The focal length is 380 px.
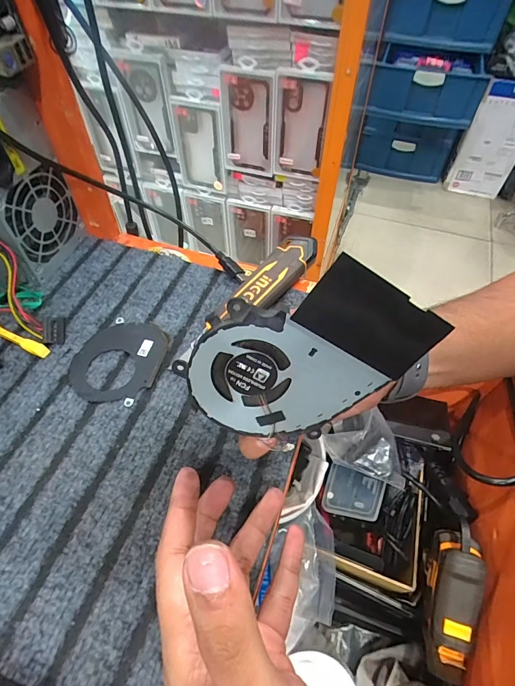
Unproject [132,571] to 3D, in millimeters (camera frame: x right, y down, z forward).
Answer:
(-78, 143, 241)

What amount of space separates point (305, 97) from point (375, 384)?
0.65 meters

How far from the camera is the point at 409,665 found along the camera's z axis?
13.17 inches

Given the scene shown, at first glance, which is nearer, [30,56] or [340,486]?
[30,56]

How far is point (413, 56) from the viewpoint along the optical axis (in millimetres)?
1419

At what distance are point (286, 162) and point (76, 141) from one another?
0.53 m

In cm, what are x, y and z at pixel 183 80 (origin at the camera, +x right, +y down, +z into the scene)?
(-13.8, -49.2, 71.9)

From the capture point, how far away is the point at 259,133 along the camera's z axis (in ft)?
2.44

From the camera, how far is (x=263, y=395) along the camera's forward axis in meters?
0.20

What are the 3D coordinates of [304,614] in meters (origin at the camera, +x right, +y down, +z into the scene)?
(0.040, 0.231, 0.327)

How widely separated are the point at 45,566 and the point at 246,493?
134 mm

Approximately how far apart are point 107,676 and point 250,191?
867mm

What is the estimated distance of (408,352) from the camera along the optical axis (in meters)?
0.18

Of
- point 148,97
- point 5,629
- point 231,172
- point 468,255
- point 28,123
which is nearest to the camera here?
point 5,629

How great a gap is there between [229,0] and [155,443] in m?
0.67

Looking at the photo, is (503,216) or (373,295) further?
(503,216)

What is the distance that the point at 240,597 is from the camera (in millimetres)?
130

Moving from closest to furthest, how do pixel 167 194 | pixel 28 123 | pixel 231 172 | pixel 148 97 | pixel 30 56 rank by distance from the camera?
pixel 30 56 → pixel 28 123 → pixel 148 97 → pixel 231 172 → pixel 167 194

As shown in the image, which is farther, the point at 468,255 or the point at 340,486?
the point at 468,255

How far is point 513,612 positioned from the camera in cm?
26.8

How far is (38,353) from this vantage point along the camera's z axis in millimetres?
329

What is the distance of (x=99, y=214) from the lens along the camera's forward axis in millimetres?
401

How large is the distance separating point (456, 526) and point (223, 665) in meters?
0.29
